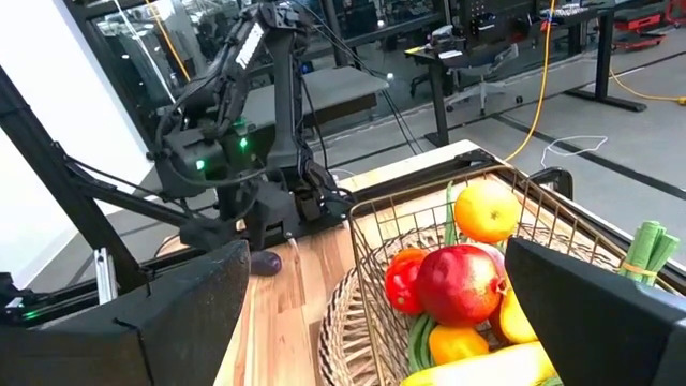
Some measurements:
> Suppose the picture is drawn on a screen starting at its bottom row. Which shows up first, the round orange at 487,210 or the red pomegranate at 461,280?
the red pomegranate
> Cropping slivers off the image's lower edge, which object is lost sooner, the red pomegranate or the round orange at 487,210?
the red pomegranate
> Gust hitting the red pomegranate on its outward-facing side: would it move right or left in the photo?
left
